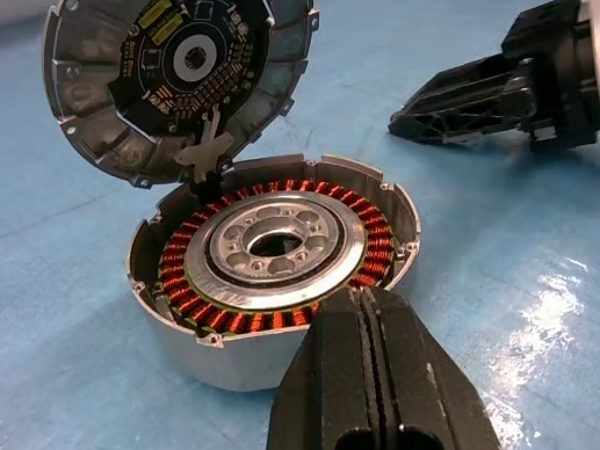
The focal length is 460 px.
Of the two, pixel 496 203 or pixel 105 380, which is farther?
pixel 496 203

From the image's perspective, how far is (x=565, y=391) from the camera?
12.8 cm

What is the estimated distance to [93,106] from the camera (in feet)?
0.418

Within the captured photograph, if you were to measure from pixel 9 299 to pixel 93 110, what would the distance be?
0.312ft

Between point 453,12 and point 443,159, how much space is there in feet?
0.790

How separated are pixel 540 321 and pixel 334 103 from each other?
0.593 feet

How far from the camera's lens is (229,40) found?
0.482 ft

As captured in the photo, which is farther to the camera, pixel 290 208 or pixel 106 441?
pixel 290 208

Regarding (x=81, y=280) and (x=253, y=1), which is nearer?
(x=253, y=1)

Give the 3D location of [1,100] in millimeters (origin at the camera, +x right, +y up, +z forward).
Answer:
(-214, 90, 336)

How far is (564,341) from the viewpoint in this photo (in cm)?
14.0

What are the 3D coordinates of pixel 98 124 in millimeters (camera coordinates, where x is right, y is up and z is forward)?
(-57, 28, 132)

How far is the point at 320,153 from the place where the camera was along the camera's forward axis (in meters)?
0.239

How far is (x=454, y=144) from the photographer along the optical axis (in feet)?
0.751

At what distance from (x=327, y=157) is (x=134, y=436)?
0.114m

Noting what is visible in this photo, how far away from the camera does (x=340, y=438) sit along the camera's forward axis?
0.193ft

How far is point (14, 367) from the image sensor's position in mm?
153

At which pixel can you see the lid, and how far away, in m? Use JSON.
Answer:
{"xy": [181, 63], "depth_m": 0.141}
